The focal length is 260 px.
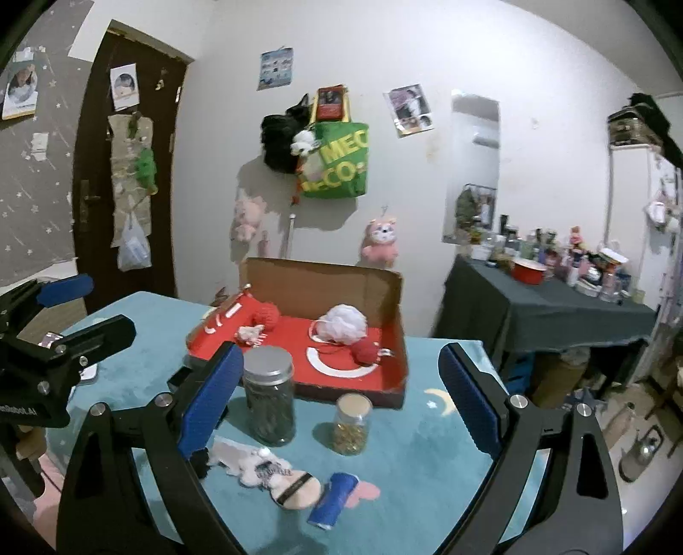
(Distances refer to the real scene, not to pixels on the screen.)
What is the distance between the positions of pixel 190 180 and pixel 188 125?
0.389m

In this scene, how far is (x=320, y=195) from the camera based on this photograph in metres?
1.229

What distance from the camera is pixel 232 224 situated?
58.50 inches

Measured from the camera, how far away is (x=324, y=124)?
1.084 meters

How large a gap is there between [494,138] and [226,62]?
5.573 feet

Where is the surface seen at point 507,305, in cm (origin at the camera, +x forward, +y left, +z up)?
(71.5, -53.6, -10.4)

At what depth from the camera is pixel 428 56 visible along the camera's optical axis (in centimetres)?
104.3

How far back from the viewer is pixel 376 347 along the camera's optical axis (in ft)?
1.493

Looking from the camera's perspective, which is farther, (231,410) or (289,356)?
(231,410)

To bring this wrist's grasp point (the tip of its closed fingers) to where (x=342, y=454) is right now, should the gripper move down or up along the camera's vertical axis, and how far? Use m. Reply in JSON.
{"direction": "down", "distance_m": 0.186}

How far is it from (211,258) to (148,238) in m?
0.456

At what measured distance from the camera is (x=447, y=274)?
1383mm

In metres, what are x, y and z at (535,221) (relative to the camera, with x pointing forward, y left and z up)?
(1.208, -1.149, 0.298)

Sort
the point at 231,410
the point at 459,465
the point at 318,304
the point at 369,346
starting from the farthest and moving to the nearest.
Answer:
the point at 318,304
the point at 369,346
the point at 231,410
the point at 459,465

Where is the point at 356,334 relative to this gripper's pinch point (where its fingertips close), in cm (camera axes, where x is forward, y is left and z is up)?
(37.5, -3.2, -8.5)

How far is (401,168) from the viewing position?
1266mm

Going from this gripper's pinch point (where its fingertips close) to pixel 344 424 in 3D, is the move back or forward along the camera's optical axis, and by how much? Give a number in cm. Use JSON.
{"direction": "forward", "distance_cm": 12.7}

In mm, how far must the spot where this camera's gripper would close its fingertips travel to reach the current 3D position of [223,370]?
61

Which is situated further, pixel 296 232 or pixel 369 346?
pixel 296 232

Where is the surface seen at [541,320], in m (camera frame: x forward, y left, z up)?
(0.693, -0.690, -0.165)

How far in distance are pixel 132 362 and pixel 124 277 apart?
46.61 inches

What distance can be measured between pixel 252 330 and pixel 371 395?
258 millimetres

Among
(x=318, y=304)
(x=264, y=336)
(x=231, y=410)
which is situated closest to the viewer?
(x=231, y=410)

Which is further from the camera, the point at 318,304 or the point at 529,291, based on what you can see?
the point at 529,291

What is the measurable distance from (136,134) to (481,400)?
68.22 inches

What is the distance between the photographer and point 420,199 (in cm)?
129.7

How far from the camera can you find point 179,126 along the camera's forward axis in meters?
1.350
